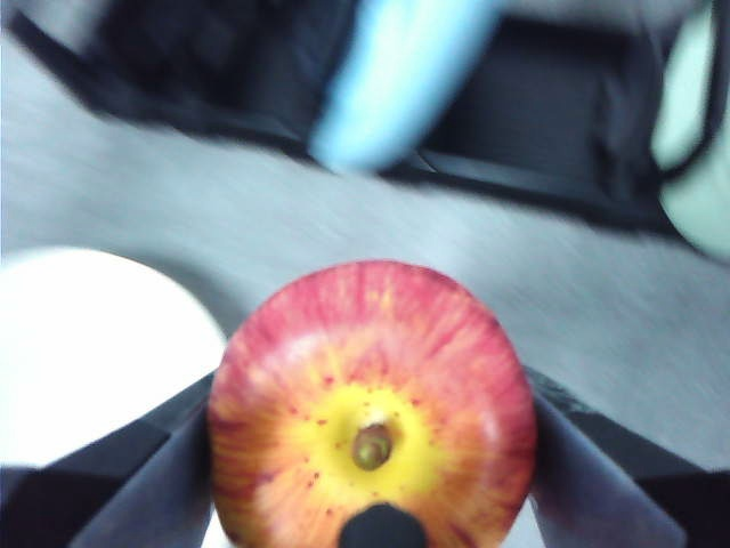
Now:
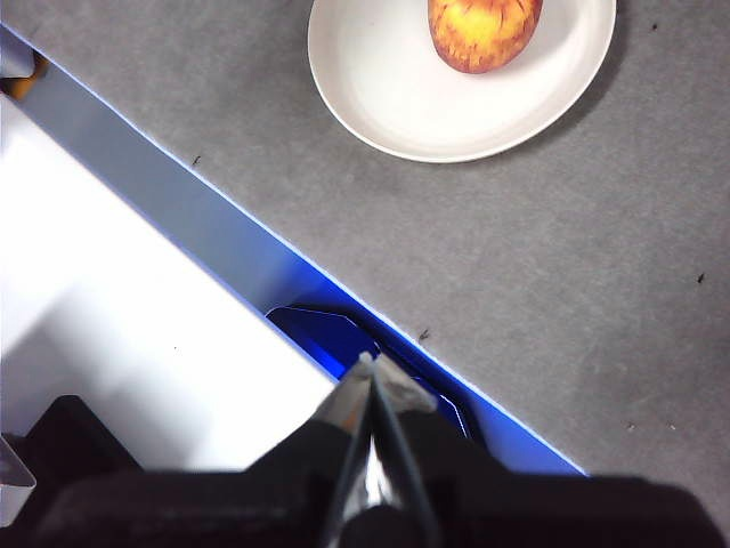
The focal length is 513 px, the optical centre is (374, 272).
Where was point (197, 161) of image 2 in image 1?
out of view
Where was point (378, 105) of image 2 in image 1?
out of view
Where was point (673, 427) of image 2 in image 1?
out of view
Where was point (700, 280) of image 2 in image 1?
out of view
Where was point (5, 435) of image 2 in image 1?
out of view
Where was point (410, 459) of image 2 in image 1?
on the gripper
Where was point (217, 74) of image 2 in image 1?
out of view
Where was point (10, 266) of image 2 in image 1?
out of view
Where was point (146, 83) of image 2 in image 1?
out of view
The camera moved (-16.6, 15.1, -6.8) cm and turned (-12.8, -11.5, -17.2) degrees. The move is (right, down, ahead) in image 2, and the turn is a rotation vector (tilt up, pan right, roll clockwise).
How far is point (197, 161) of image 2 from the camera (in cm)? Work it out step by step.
In image 1: out of view, so can't triangulate
Depth ≈ 38.9 cm
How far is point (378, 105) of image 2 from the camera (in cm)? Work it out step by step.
In image 1: out of view, so can't triangulate
Depth ≈ 36.3 cm
